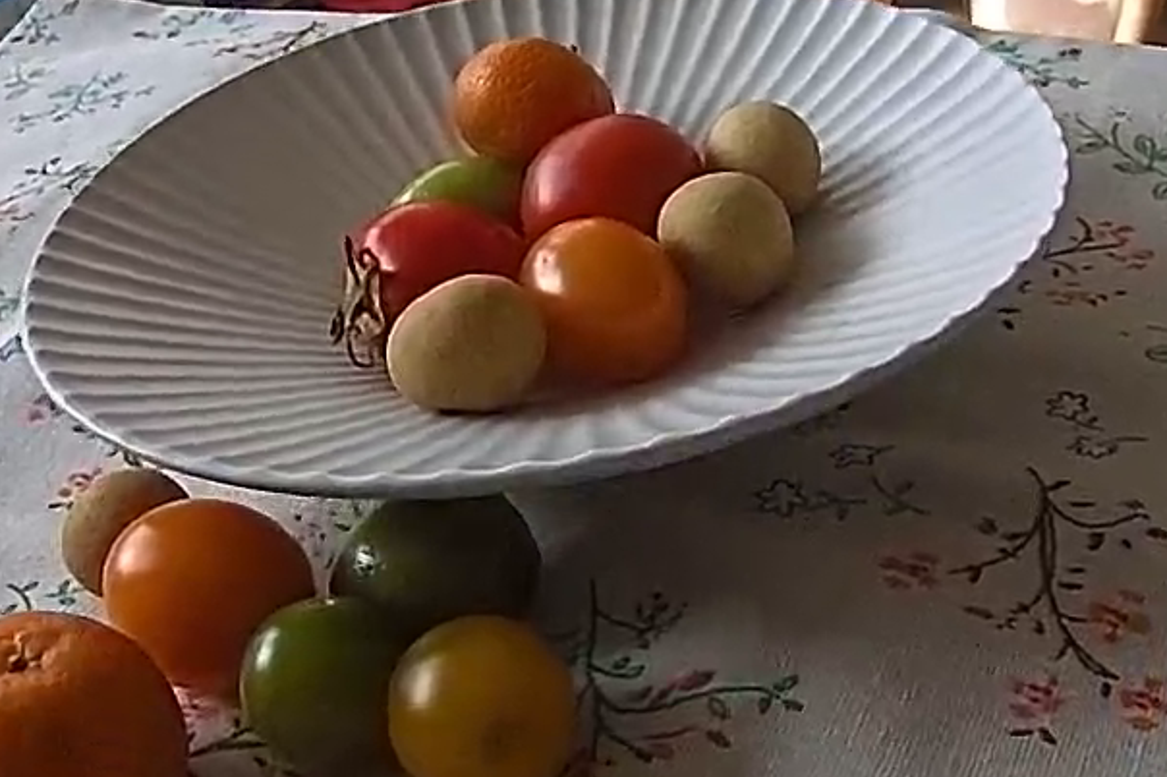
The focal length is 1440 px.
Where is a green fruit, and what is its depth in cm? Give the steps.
Pixel: (317, 669)
Endpoints: (299, 774), (336, 602)
Size in the image = √((336 − 299)² + (774 − 602)²) = 176 px
Physical size ≈ 2.6 cm
Distance from the camera = focal length × physical size ÷ size in the image = 1440 × 2.6 ÷ 176 = 21.3 cm
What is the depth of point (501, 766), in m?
0.198
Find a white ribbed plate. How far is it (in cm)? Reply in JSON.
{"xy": [178, 302], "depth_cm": 28.0}
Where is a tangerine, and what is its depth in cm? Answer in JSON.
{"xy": [49, 739], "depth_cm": 19.1}
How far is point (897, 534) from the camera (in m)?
0.241
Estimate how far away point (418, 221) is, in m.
0.270
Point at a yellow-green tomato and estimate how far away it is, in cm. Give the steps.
Pixel: (478, 696)
Endpoints: (387, 715), (576, 715)
Size in the image = 576 − 387 = 189 px
Physical size ≈ 2.7 cm
Distance from the camera = focal length × physical size ÷ size in the image = 1440 × 2.7 ÷ 189 = 20.6 cm
